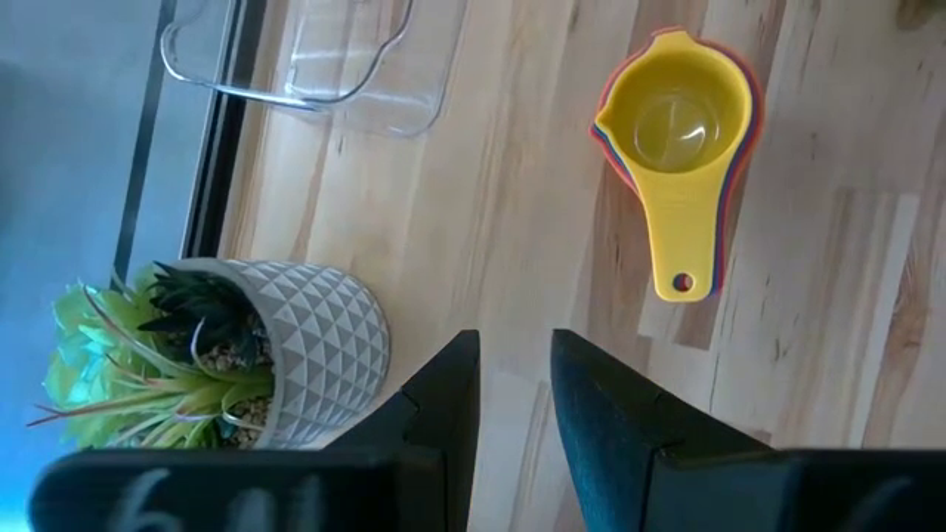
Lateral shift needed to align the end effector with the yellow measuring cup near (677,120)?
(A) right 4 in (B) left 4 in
A
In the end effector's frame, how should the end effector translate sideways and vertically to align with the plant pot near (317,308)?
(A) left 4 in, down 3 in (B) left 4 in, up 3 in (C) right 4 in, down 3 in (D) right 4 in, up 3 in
A
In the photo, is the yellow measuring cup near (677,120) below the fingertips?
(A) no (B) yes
A
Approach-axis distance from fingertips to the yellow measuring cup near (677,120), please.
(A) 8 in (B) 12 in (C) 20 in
A
